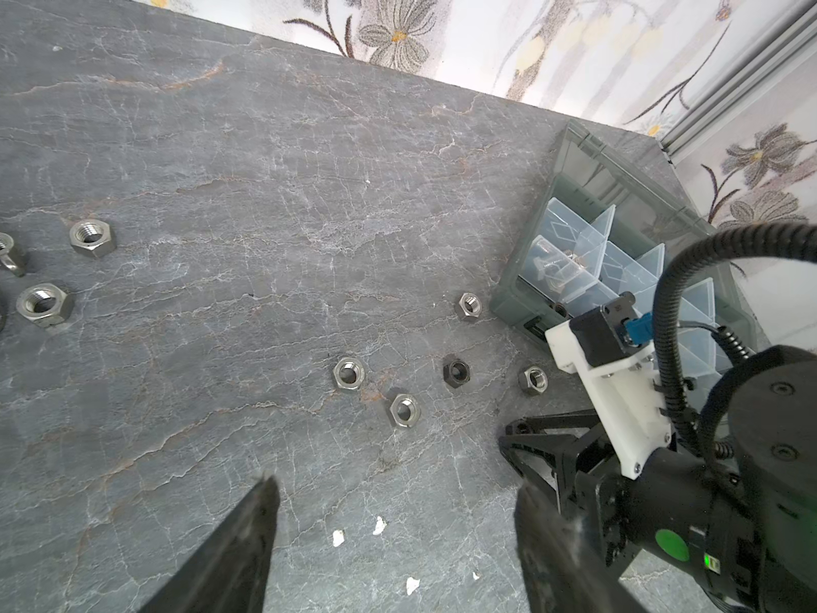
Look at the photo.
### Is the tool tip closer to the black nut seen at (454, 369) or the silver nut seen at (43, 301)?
The black nut.

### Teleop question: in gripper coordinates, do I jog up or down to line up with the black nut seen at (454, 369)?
Down.

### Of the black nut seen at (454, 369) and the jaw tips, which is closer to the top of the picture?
The black nut seen at (454, 369).

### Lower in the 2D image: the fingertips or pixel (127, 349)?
The fingertips.

